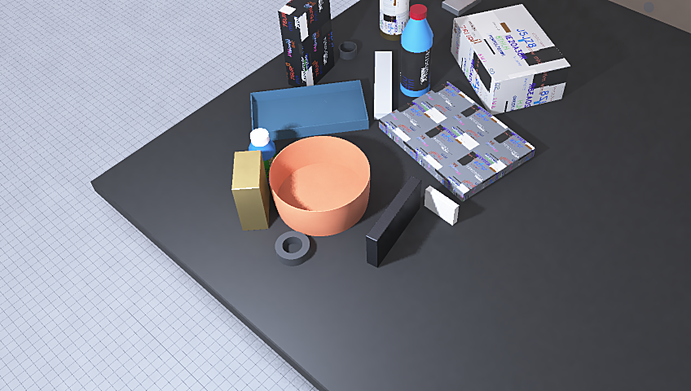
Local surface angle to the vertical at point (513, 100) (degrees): 0
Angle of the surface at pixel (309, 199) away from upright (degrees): 90
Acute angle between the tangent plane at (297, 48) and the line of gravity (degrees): 0
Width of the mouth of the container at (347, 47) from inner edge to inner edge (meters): 0.033
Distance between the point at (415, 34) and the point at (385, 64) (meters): 0.154
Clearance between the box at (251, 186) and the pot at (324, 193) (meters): 0.008
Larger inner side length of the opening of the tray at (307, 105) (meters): 0.208
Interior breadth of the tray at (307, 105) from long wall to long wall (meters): 0.108
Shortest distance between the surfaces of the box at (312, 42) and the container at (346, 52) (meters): 0.028
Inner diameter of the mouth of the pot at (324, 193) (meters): 0.162
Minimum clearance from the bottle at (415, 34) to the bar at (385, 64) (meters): 0.017
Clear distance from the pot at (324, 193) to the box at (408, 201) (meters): 0.050
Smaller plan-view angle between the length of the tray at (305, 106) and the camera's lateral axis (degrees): 7
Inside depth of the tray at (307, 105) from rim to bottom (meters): 0.021
